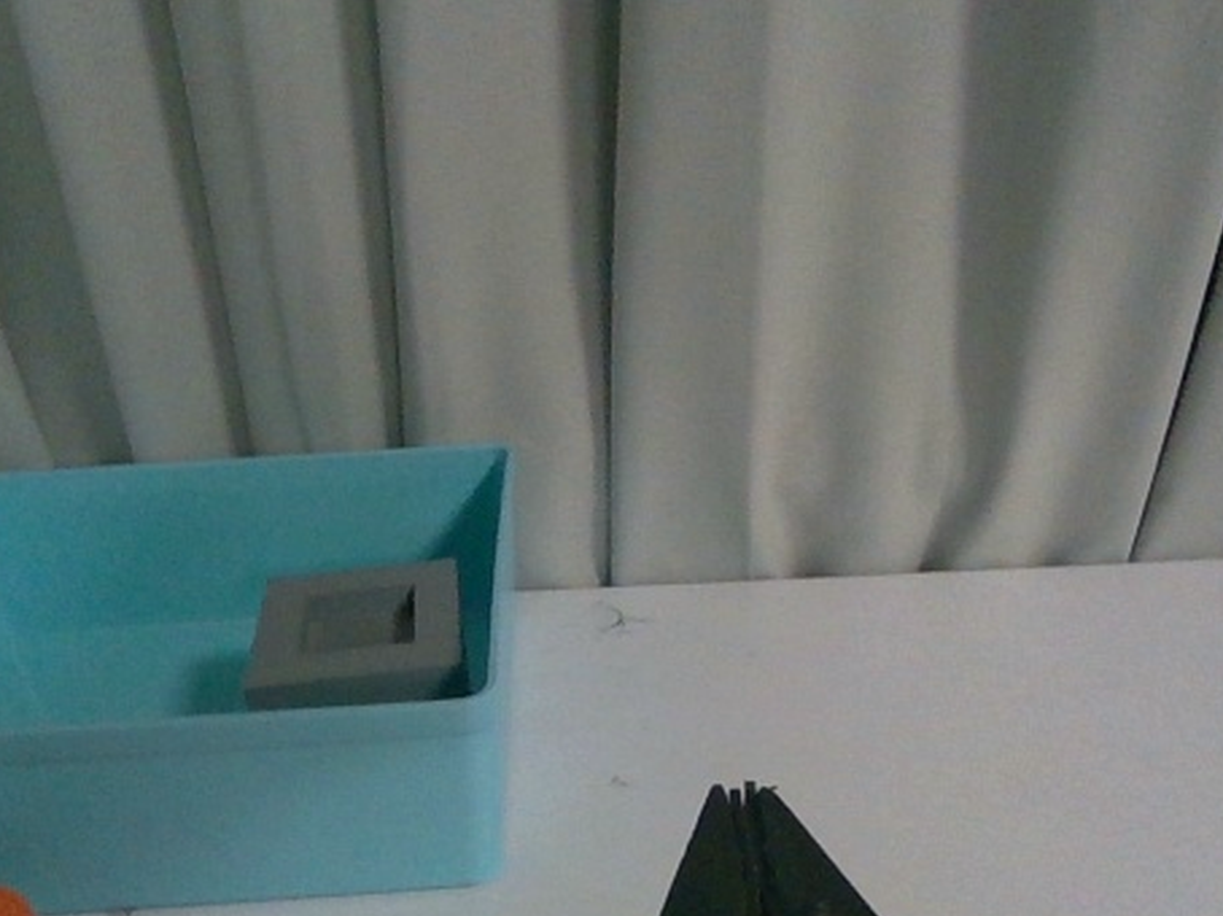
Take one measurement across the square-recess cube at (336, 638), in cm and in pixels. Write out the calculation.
True span ≈ 8.9 cm
Edges: (253, 645), (460, 628)
Apparent span = √((460 − 253)² + (645 − 628)²) = 208 px
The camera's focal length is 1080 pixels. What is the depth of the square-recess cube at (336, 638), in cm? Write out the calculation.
Distance = focal length × true span ÷ apparent span = 1080 × 8.9 ÷ 208 = 46.2 cm
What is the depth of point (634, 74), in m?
0.487
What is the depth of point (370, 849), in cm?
43.0
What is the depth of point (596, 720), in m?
0.543
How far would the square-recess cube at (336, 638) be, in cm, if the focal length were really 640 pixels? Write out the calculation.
Distance = focal length × true span ÷ apparent span = 640 × 8.9 ÷ 208 = 27.4 cm
